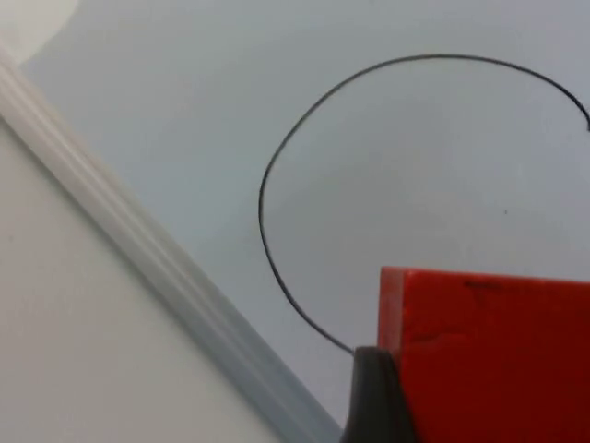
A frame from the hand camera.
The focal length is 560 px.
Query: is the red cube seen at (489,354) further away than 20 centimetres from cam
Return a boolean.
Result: false
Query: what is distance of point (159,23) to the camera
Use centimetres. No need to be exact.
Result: 21 centimetres
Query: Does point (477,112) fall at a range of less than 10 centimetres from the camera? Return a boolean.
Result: false
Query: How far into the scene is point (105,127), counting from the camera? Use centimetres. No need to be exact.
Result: 21 centimetres
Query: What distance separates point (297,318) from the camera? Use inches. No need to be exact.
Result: 8 inches
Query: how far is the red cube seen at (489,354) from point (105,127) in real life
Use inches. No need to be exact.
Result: 7 inches
